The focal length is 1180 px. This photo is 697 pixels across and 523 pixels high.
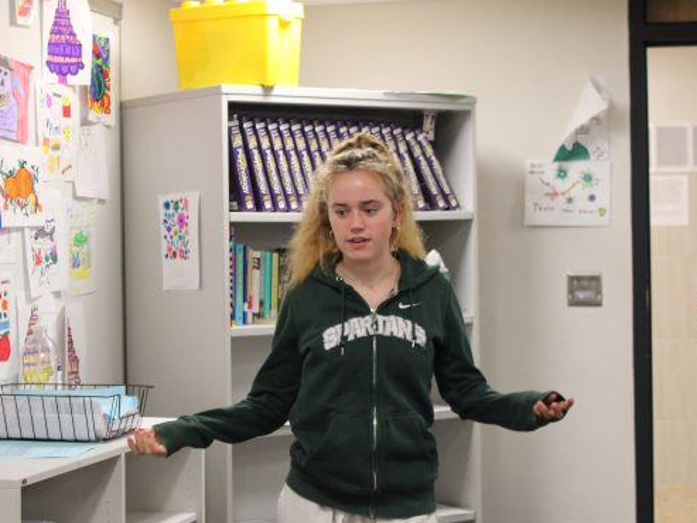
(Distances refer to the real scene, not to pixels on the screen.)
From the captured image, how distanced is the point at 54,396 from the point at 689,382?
4354mm

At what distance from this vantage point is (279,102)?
357 cm

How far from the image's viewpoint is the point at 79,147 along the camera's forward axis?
3.48m

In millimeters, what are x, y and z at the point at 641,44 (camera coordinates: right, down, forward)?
(1038, -769, 4179)

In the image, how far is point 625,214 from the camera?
418cm

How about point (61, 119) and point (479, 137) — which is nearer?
point (61, 119)

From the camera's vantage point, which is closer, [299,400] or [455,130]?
[299,400]

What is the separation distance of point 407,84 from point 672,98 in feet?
9.31

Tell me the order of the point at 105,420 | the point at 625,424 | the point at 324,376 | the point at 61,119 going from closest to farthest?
the point at 324,376 → the point at 105,420 → the point at 61,119 → the point at 625,424

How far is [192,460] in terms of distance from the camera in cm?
318

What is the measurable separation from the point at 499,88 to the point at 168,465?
1.86 m

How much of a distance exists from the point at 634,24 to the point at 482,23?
0.53 metres

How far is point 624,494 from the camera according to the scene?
420 centimetres

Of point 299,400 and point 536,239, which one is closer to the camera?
point 299,400

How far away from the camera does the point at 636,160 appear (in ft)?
13.7

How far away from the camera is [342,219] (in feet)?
7.32

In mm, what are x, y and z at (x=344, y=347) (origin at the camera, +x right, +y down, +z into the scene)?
(-8, 161, 2208)

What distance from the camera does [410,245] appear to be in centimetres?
237

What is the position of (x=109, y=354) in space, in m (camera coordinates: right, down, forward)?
(-0.75, 0.29, 3.68)

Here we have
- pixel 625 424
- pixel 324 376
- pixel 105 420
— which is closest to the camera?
pixel 324 376

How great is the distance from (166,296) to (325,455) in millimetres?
1574

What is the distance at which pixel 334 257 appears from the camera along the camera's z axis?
2330 millimetres

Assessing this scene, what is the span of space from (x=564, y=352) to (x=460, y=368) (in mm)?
1964
